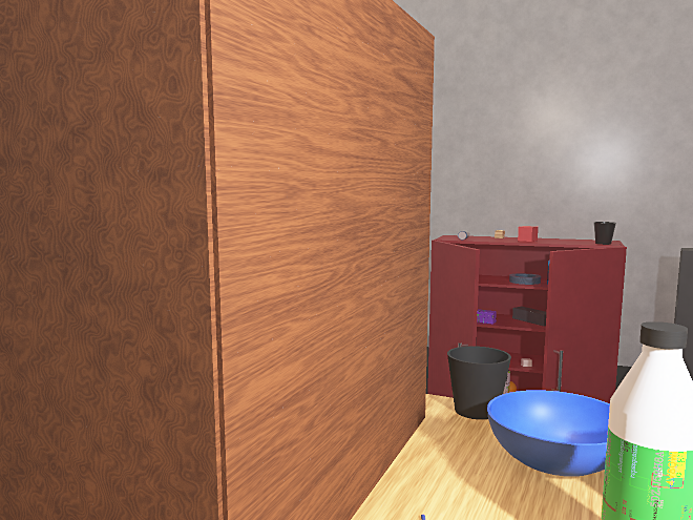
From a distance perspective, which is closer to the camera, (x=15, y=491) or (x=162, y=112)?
(x=162, y=112)

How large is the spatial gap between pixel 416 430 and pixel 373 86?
0.425m

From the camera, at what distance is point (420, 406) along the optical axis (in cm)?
75.4

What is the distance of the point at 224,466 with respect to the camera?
345 millimetres

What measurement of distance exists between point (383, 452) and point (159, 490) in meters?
0.310

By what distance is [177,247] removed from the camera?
0.332m

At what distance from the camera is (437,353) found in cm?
223.5

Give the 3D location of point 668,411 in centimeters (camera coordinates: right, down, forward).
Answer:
(22.6, 10.6, 41.8)

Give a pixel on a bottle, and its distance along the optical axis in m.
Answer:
(652,470), 0.423 m

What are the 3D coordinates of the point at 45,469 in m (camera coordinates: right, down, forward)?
(-0.206, 0.143, 0.399)

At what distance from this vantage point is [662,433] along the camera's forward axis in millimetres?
418

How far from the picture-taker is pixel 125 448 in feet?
1.207

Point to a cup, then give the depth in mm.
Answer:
[477, 378], 758 mm

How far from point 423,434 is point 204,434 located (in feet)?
1.443

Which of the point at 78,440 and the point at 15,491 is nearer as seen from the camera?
the point at 78,440

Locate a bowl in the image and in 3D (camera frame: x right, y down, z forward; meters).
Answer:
(553,425), at (0.248, 0.199, 0.711)

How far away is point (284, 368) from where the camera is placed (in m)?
0.406

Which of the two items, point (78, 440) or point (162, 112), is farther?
point (78, 440)

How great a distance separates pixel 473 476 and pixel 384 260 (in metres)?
0.250

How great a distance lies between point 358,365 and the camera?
1.770 ft
